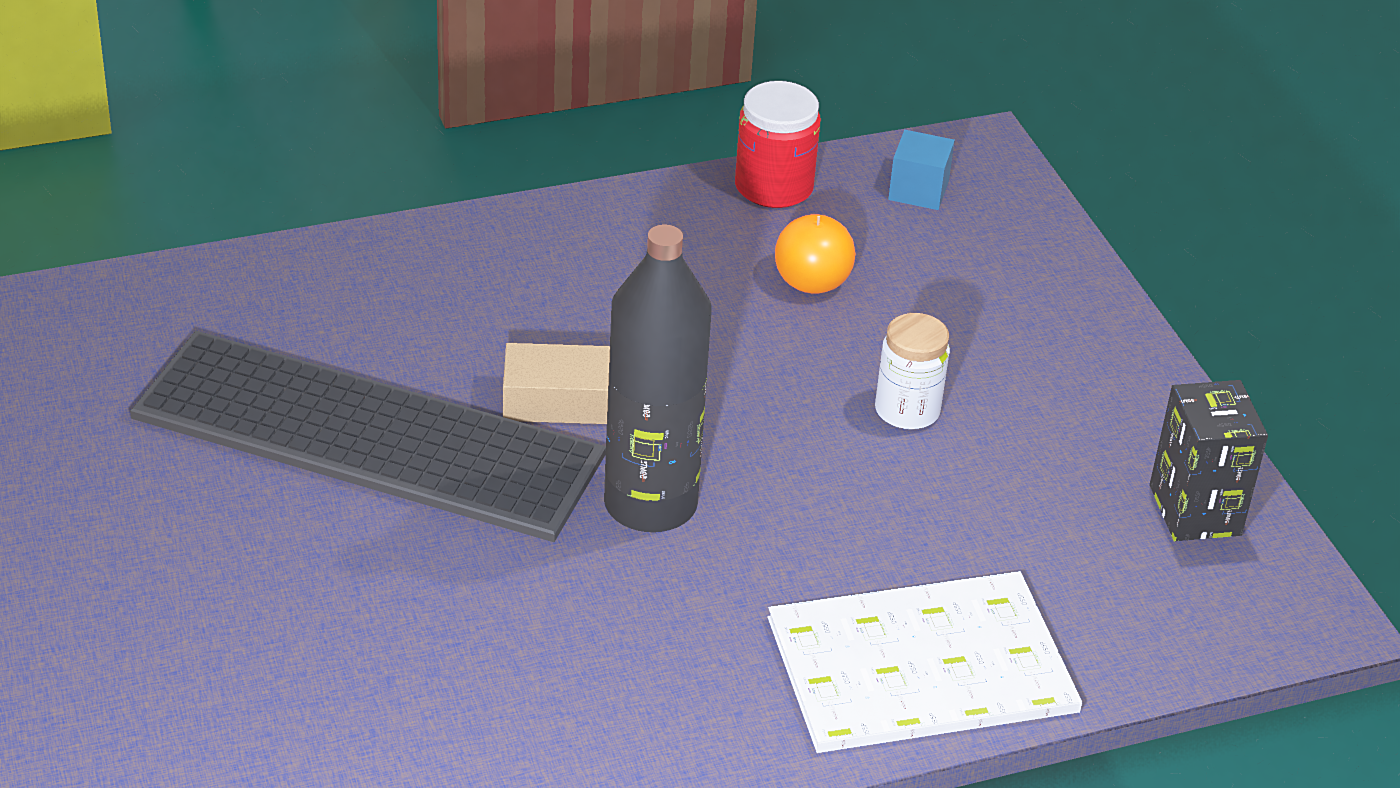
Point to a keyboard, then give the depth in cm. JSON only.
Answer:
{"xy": [372, 435], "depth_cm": 245.0}

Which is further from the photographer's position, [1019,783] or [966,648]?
[1019,783]

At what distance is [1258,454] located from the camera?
2363 mm

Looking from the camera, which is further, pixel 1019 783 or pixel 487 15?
pixel 487 15

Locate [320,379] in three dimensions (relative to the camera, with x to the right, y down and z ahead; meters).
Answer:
(-0.366, -0.014, 2.506)

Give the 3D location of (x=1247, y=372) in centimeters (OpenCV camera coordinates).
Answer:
(79.2, -3.1, 376.0)

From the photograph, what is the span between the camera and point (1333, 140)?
13.830 ft

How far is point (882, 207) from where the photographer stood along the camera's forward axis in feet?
9.158

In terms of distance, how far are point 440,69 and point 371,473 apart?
1746 millimetres

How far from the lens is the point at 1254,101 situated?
4289mm

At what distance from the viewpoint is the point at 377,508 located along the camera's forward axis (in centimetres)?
240.0

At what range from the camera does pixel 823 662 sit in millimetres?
2265

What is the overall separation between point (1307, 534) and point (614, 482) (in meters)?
0.653

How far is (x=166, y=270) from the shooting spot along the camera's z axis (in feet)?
8.684

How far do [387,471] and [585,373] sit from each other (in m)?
0.217

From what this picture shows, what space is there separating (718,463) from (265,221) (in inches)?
63.71

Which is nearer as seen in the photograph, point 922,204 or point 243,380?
point 243,380

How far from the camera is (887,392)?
2498 millimetres

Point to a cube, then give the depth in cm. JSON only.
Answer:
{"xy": [921, 169], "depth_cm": 276.5}
